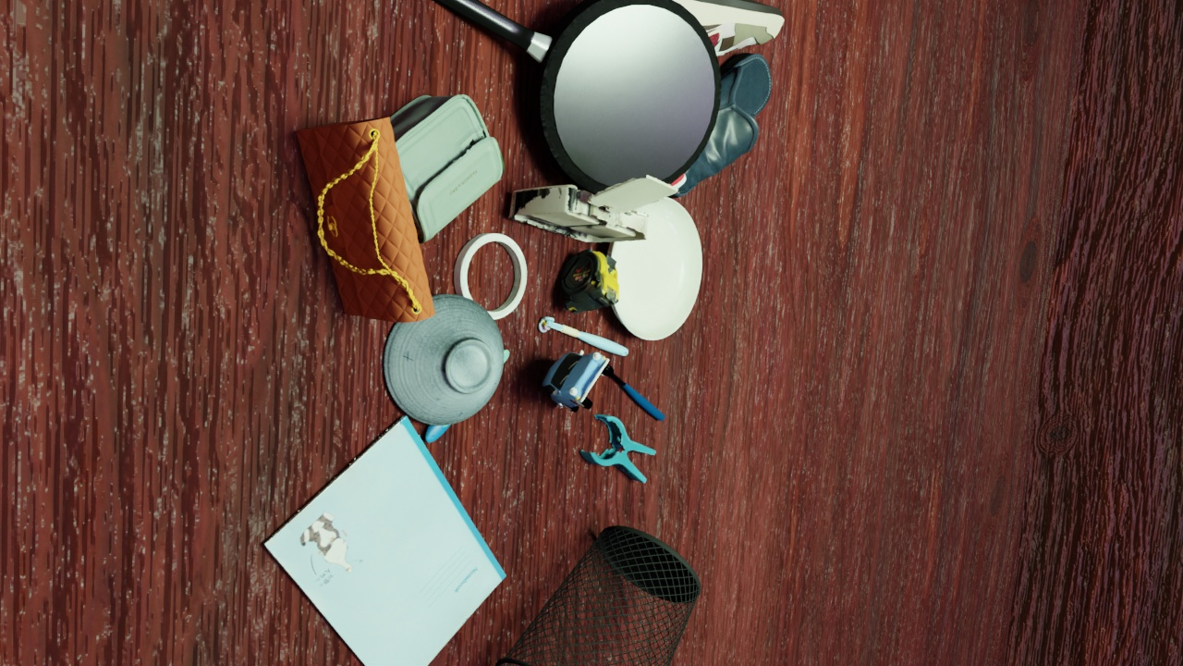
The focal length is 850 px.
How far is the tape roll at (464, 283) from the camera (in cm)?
91.7
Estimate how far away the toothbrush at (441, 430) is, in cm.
91.1
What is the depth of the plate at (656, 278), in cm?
108.8
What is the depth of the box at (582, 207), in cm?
91.7
